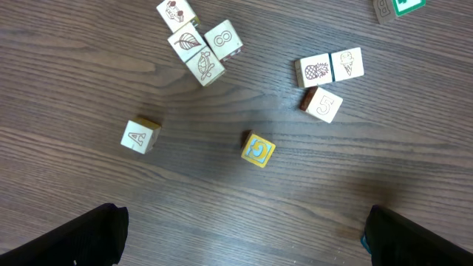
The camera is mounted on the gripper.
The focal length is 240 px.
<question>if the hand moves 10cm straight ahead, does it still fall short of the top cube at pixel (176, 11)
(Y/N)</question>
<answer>Y</answer>
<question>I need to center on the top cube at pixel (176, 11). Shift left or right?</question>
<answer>Should be left.</answer>
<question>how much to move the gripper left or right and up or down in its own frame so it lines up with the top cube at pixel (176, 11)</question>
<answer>It's 6.2cm to the left and 7.7cm up in the gripper's frame.</answer>
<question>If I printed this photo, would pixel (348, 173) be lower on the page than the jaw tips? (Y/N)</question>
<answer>N.</answer>
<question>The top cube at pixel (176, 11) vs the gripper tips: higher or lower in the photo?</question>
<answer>The top cube at pixel (176, 11) is higher in the photo.</answer>
